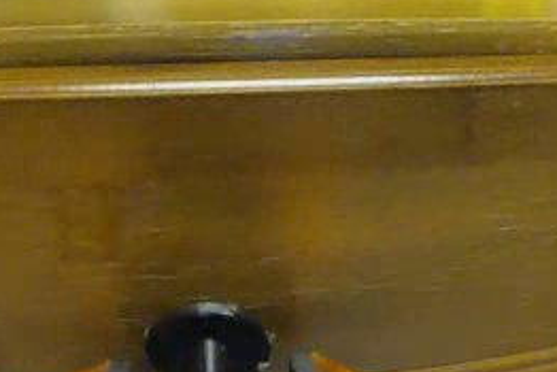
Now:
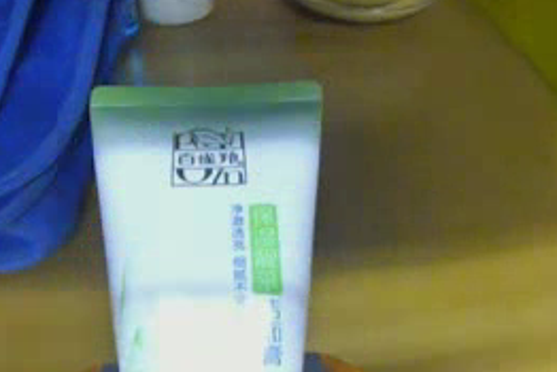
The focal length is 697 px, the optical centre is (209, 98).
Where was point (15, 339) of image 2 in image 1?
out of view
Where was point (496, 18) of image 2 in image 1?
out of view
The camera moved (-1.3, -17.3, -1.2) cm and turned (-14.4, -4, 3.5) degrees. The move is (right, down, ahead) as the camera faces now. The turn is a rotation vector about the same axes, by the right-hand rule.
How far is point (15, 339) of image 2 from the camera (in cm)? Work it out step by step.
Match in image 1: out of view, so can't triangulate
Depth ≈ 20.5 cm
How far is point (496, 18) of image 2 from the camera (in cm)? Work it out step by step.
Match in image 1: out of view, so can't triangulate
Depth ≈ 35.6 cm
